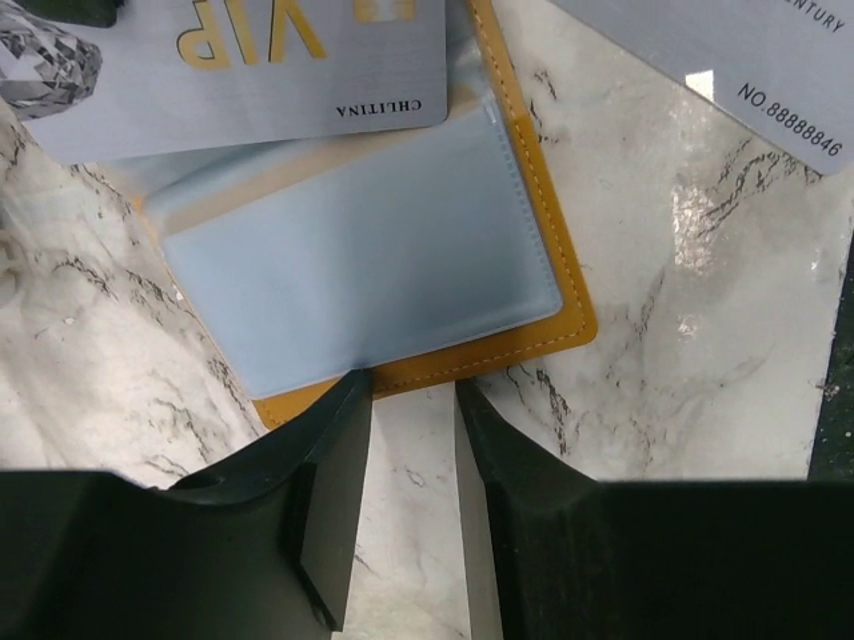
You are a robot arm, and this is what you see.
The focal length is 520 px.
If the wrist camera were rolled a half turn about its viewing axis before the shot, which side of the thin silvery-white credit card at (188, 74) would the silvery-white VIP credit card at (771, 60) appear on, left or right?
left

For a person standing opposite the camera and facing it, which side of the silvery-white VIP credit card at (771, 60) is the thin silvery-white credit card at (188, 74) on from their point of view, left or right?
right

